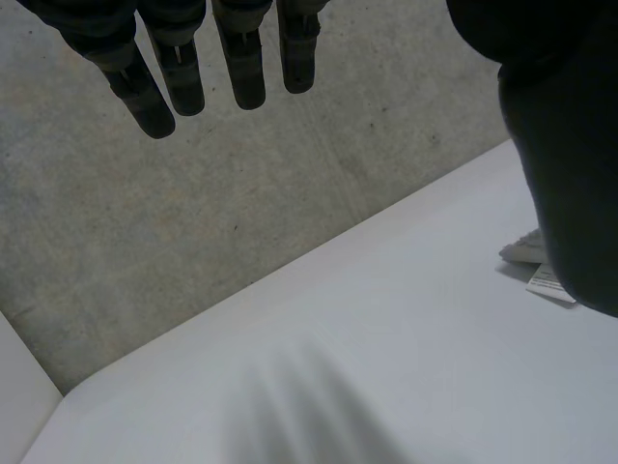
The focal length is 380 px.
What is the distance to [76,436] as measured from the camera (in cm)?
41.4

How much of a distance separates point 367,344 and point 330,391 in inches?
2.08

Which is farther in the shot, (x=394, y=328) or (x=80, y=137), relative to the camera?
(x=80, y=137)

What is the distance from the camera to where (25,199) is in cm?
55.0

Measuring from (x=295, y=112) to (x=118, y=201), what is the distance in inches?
12.76

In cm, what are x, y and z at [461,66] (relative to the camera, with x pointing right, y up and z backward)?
(29.8, 33.4, -74.3)

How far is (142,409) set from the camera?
1.309 feet

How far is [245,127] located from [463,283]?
17.61 inches

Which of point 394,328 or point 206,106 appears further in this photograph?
point 206,106

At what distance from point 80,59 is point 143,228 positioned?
0.264 m

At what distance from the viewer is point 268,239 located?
0.661m

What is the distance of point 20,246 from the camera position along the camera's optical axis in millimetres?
554

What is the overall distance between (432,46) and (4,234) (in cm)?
78.7

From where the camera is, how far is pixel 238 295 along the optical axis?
636 mm

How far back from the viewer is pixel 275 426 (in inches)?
10.69

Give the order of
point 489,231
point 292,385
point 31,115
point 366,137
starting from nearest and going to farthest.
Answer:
1. point 292,385
2. point 489,231
3. point 31,115
4. point 366,137

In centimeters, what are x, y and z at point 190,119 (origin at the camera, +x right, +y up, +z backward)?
(-19.1, 18.6, -60.6)

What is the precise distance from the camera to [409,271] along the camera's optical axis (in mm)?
404

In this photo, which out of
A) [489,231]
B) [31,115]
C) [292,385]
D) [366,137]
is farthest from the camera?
[366,137]

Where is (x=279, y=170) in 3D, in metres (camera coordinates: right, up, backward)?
(-0.052, 0.111, -0.655)

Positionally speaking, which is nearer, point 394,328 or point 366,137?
point 394,328

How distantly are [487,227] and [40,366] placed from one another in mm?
645

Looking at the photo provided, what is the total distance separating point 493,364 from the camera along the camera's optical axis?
22.5cm
